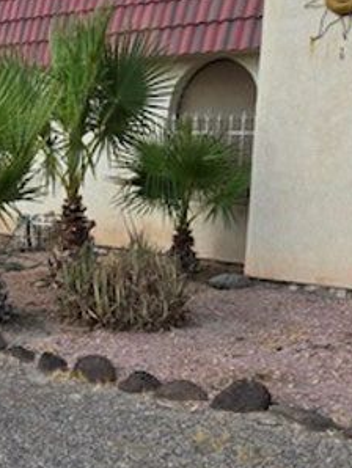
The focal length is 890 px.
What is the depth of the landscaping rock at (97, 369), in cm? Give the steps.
Endpoints: (72, 369), (116, 369)
True span ≈ 32.0 cm
Span in pixels = 116 - 72 = 44 px
Distance = focal length * true span / span in pixels = 890 * 32.0 / 44 = 647.3 cm
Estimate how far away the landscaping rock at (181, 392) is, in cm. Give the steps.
Endpoints: (154, 394), (207, 394)
True span ≈ 35.5 cm
Span in pixels = 207 - 154 = 53 px
Distance = focal length * true span / span in pixels = 890 * 35.5 / 53 = 596.1 cm
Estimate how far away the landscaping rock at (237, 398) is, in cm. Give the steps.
Endpoints: (212, 398), (271, 398)
True span ≈ 38.1 cm
Span in pixels = 271 - 212 = 59 px
Distance = focal length * true span / span in pixels = 890 * 38.1 / 59 = 574.7 cm
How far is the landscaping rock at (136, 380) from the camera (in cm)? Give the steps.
Endpoints: (117, 384), (160, 384)
True span ≈ 29.7 cm
Span in pixels = 160 - 117 = 43 px
Distance = focal length * true span / span in pixels = 890 * 29.7 / 43 = 614.7 cm
